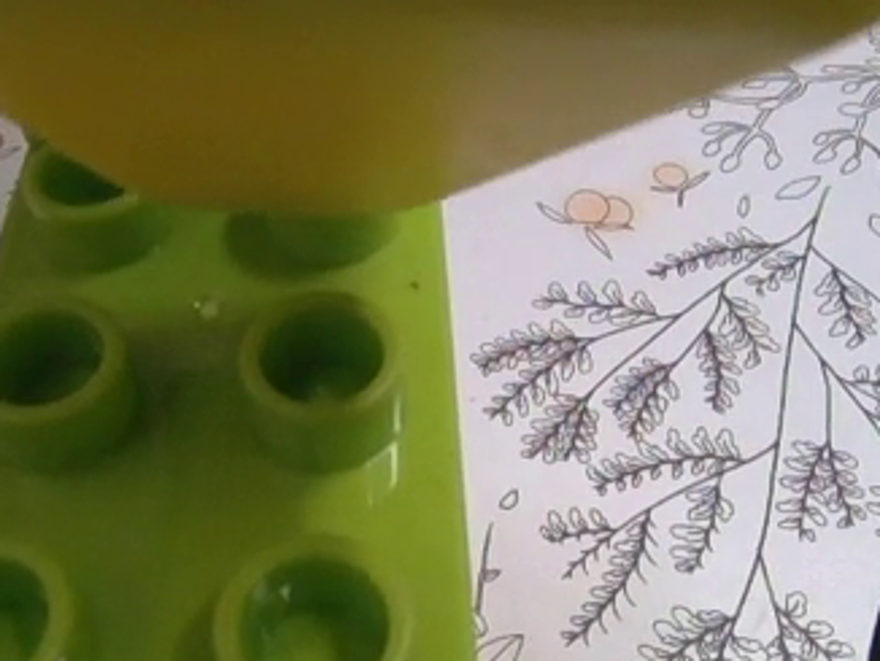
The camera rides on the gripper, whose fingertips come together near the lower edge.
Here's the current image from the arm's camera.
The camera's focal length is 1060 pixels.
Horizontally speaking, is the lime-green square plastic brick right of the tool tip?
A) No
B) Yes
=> A) No
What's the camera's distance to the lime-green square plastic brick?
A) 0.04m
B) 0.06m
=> B) 0.06m
